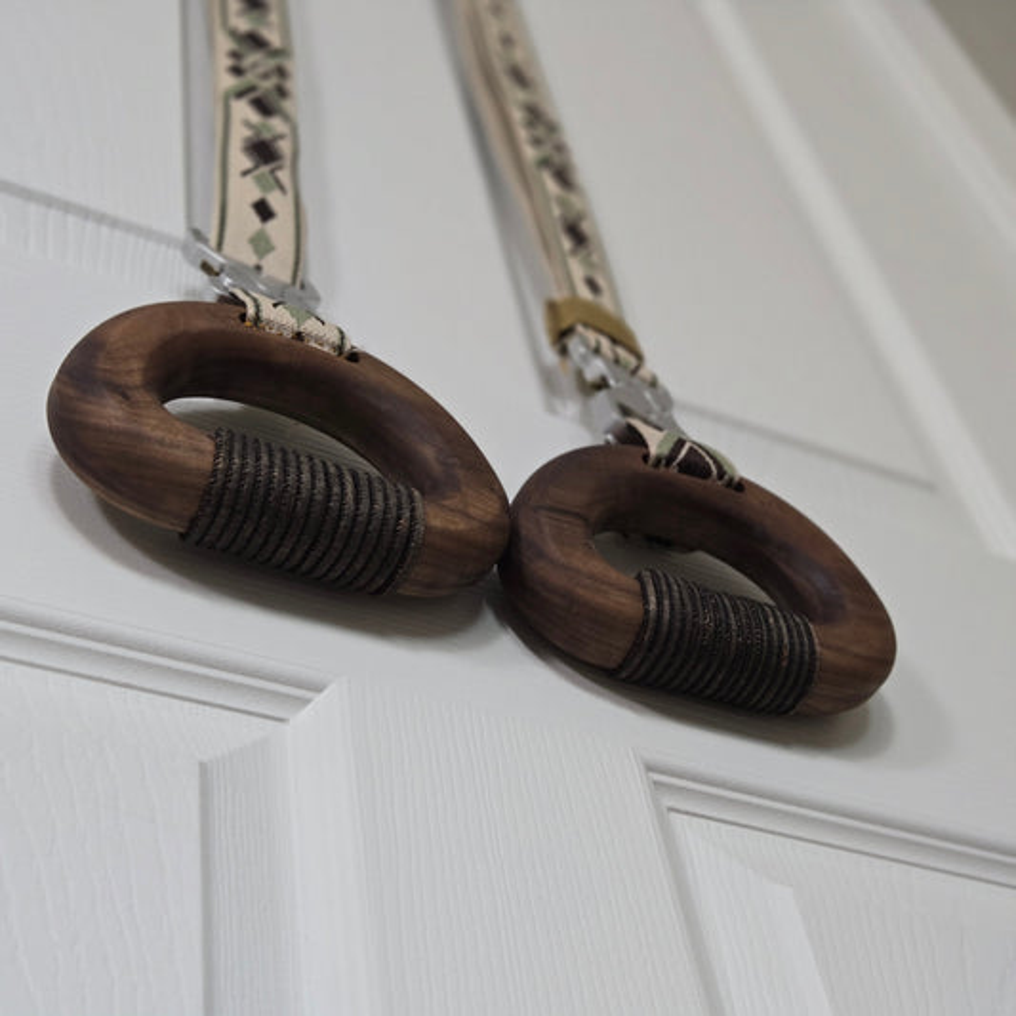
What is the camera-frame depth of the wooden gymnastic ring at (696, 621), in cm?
50.6
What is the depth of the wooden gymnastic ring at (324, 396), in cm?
45.5
